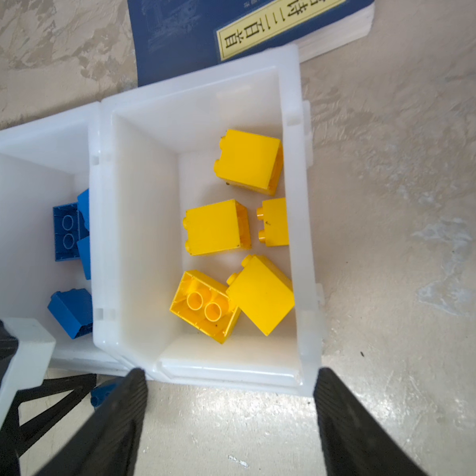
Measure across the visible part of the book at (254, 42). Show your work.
Physical size: about 18.3 cm
Edge pixels: (134, 42), (346, 42)
Apparent size = 346 - 134 = 212 px
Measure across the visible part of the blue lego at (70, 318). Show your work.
Physical size: about 4.1 cm
Edge pixels: (68, 291), (73, 339)
Apparent size = sqrt((73 - 68)^2 + (339 - 291)^2) = 48 px
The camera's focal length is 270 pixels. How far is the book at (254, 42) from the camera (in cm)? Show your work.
Depth = focal length * physical size / apparent size = 270 * 18.3 / 212 = 23.3 cm
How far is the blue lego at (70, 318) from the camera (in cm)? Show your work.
Depth = focal length * physical size / apparent size = 270 * 4.1 / 48 = 23.1 cm
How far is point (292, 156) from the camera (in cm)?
12.9
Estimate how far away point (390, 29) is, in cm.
18.8
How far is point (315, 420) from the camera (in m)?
0.194
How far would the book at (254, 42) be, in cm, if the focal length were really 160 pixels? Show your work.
Depth = focal length * physical size / apparent size = 160 * 18.3 / 212 = 13.8 cm
